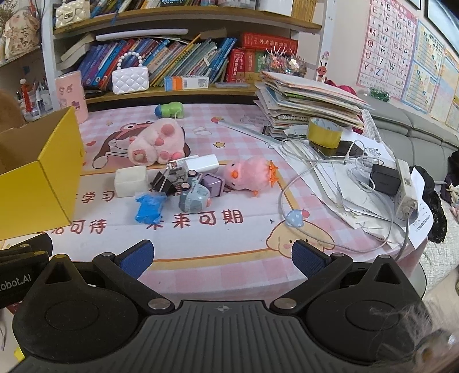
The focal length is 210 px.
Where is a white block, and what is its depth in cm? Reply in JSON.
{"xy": [130, 180], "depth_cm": 31.2}
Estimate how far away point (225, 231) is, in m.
0.290
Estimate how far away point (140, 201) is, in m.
0.295
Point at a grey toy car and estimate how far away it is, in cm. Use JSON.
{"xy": [193, 194], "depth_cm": 28.4}
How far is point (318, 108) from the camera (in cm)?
48.2
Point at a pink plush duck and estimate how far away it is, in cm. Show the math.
Position in the image: (249, 175)
Endpoints: (243, 159), (249, 190)
Size in pixels = sqrt((249 - 243)^2 + (190 - 159)^2) = 32 px
True size: about 4.9 cm
Distance from the camera = focal length * true size / size in pixels = 210 * 4.9 / 32 = 32.2 cm
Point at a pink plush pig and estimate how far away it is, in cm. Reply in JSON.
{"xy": [157, 142], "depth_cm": 35.6}
